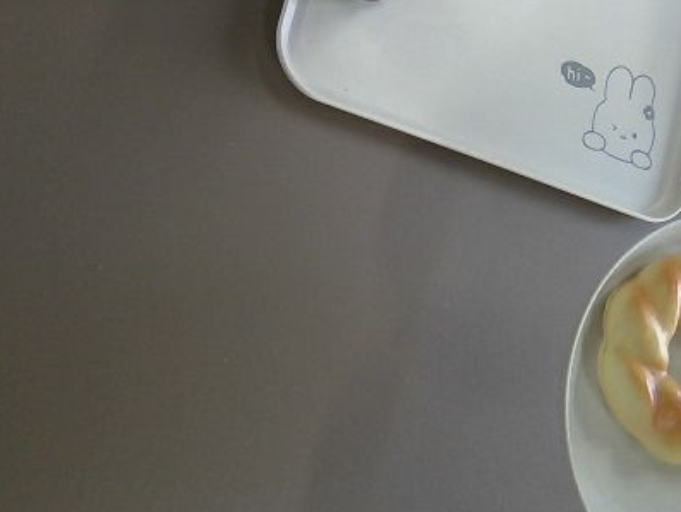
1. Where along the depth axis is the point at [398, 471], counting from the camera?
Estimated at 48 centimetres.
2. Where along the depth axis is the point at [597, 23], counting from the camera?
Estimated at 52 centimetres.
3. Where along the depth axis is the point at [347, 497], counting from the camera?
Estimated at 46 centimetres.
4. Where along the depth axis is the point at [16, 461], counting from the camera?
Estimated at 40 centimetres.
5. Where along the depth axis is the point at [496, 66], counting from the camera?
Estimated at 49 centimetres.
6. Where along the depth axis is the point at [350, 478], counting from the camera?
Estimated at 46 centimetres.
